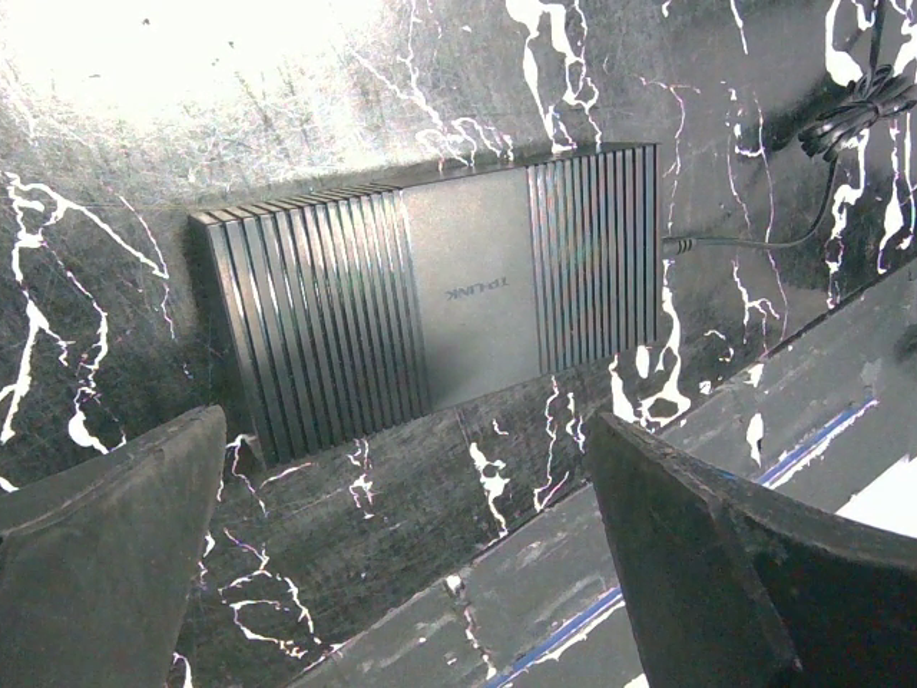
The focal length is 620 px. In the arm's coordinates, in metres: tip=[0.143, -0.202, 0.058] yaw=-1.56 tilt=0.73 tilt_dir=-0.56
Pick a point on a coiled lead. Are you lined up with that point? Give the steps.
Coiled lead: at (857, 108)
Spot straight below the gripper: (367, 392)
Offset right in the picture ≈ 0.237 m
Offset up in the picture ≈ 0.086 m
Picture right, in the arm's axes = (cos(yaw), sin(yaw)) = (cos(-1.56), sin(-1.56)) = (0.011, -1.000)
Picture up, in the arm's axes = (-sin(yaw), cos(yaw)) = (1.000, 0.011)
Move = offset right * picture right + offset up * picture up = 0.237 * (0.011, -1.000) + 0.086 * (1.000, 0.011) = (0.089, -0.236) m
Goal = tip + move = (0.143, -0.202) + (0.089, -0.236) = (0.232, -0.438) m
Length of the move = sqrt(0.089^2 + (-0.236)^2) = 0.252 m
Lined up (within 0.02 m)? 0.252 >= 0.02, so no
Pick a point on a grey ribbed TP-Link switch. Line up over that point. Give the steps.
Grey ribbed TP-Link switch: at (449, 294)
Spot straight below the gripper: (367, 392)
Offset right in the picture ≈ 0.024 m
Offset up in the picture ≈ 0.026 m
Picture right, in the arm's axes = (cos(yaw), sin(yaw)) = (cos(-1.56), sin(-1.56)) = (0.011, -1.000)
Picture up, in the arm's axes = (-sin(yaw), cos(yaw)) = (1.000, 0.011)
Move = offset right * picture right + offset up * picture up = 0.024 * (0.011, -1.000) + 0.026 * (1.000, 0.011) = (0.026, -0.024) m
Goal = tip + move = (0.143, -0.202) + (0.026, -0.024) = (0.169, -0.226) m
Length of the move = sqrt(0.026^2 + (-0.024)^2) = 0.035 m
Already lined up (within 0.02 m)? 0.035 >= 0.02, so no
